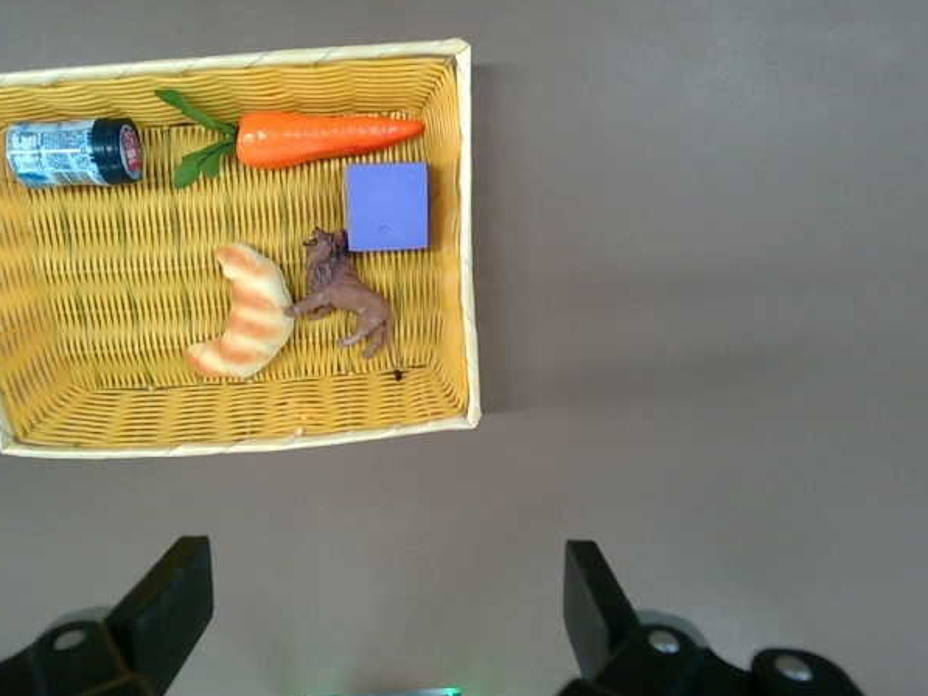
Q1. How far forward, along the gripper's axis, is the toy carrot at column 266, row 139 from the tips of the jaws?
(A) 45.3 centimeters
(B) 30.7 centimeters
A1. B

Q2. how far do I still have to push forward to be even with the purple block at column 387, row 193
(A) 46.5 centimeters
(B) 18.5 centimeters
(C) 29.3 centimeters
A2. C

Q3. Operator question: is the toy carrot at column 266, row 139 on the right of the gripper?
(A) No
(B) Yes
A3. A

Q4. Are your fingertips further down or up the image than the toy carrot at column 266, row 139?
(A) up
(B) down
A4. B

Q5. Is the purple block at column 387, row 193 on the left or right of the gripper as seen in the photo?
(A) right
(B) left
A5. B

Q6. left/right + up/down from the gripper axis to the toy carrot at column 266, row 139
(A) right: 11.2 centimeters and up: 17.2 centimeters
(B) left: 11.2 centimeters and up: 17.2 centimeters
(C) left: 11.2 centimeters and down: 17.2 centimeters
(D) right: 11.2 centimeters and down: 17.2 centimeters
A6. B

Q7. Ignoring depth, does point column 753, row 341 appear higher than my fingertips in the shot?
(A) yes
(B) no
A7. A

